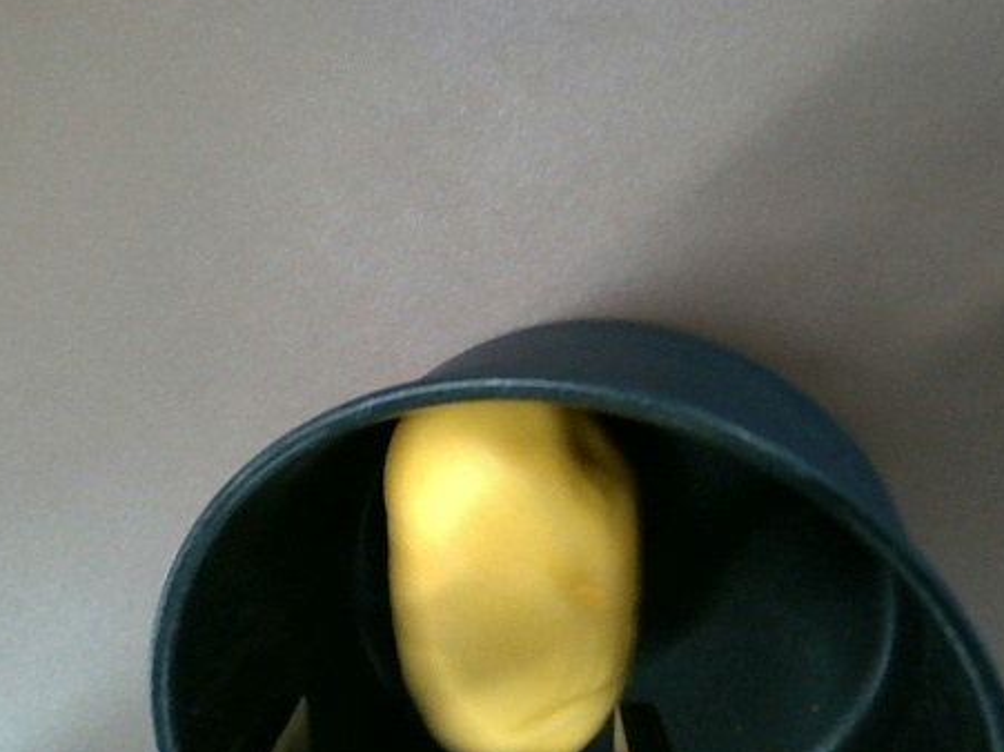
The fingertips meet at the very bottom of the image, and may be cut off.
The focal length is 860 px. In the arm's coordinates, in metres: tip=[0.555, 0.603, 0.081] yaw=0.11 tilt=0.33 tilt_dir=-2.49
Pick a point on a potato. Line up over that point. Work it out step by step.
Potato: at (513, 581)
Spot straight below the gripper: (485, 707)
Error right in the picture ≈ 0.006 m
Error up in the picture ≈ 0.028 m
Picture right, in the arm's axes = (cos(yaw), sin(yaw)) = (cos(0.11), sin(0.11)) = (0.994, 0.110)
Picture up, in the arm's axes = (-sin(yaw), cos(yaw)) = (-0.110, 0.994)
Move = error right * picture right + error up * picture up = 0.006 * (0.994, 0.110) + 0.028 * (-0.110, 0.994) = (0.003, 0.028) m
Goal = tip + move = (0.555, 0.603) + (0.003, 0.028) = (0.558, 0.631) m
Length of the move = sqrt(0.003^2 + 0.028^2) = 0.028 m
Already lined up (within 0.02 m)? 0.028 >= 0.02, so no
